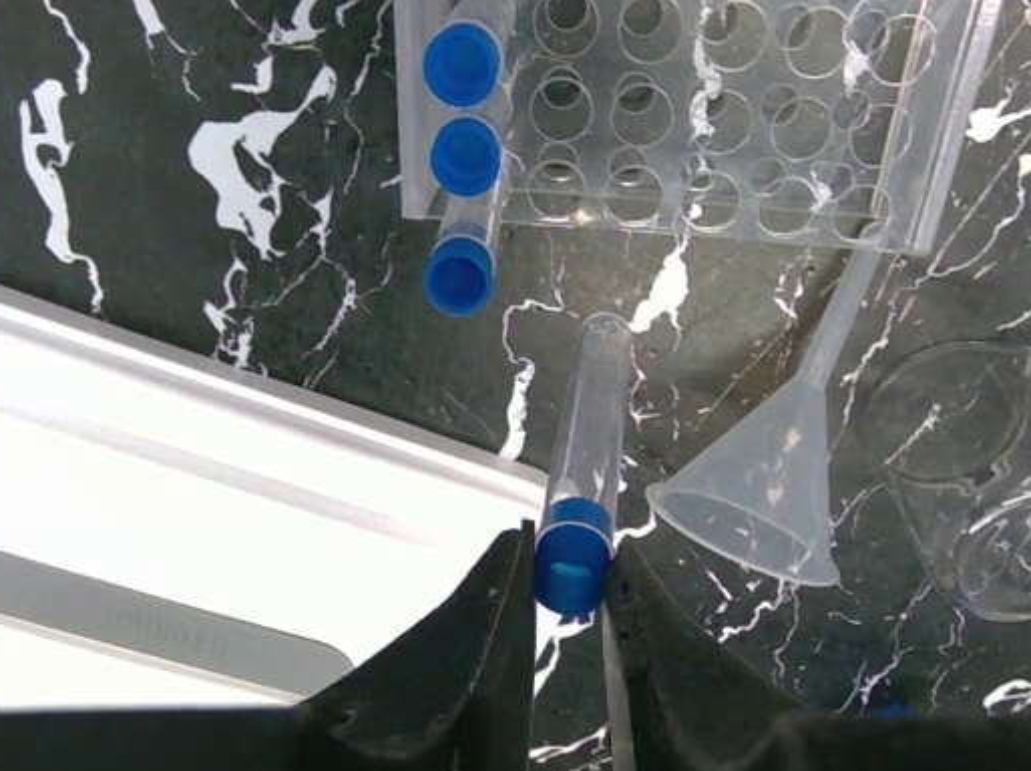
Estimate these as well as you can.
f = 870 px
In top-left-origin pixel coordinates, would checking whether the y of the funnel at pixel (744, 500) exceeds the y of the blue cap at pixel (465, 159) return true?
Yes.

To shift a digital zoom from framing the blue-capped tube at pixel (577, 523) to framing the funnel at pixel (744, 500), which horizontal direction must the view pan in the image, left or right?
Right.

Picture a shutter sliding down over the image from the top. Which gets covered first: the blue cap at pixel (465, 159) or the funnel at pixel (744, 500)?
The blue cap.

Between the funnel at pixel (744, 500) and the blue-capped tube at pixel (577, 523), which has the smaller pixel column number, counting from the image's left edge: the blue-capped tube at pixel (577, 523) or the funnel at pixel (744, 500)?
The blue-capped tube.

